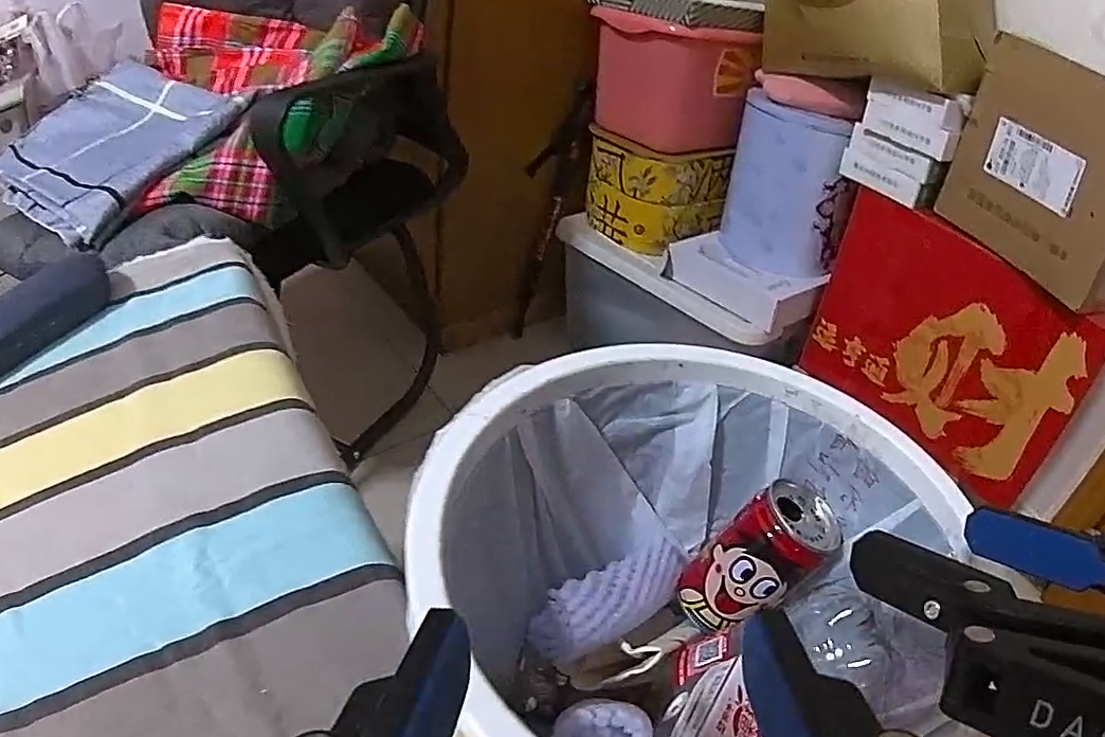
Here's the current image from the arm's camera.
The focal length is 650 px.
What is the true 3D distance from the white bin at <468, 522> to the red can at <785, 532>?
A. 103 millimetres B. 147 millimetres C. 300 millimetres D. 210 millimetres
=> B. 147 millimetres
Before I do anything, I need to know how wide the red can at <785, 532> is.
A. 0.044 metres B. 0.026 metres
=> A. 0.044 metres
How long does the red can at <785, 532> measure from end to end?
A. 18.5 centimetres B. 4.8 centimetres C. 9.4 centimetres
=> C. 9.4 centimetres
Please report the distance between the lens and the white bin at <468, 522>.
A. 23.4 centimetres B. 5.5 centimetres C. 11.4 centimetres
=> A. 23.4 centimetres
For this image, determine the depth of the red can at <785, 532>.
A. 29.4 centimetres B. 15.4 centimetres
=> A. 29.4 centimetres
